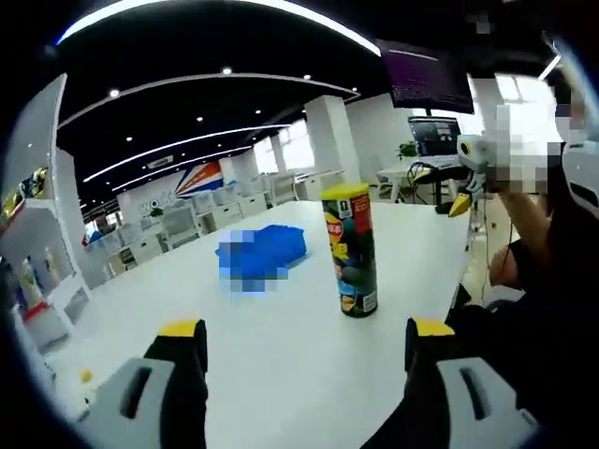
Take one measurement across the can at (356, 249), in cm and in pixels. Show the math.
True size: about 6.0 cm
Opposite edges: (331, 252), (373, 248)
Size in pixels = sqrt((373 - 331)^2 + (252 - 248)^2) = 42 px
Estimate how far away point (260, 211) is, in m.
2.812
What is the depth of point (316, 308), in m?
0.348
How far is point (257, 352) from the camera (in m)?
0.264
